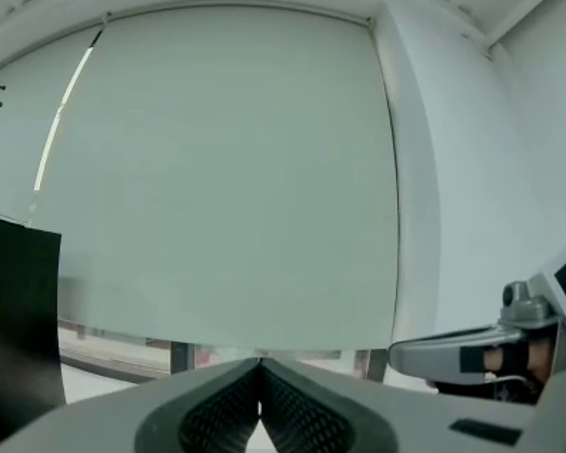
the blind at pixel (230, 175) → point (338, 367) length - 109.7 centimetres
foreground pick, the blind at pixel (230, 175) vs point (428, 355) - point (428, 355)
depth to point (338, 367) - 100.1 centimetres
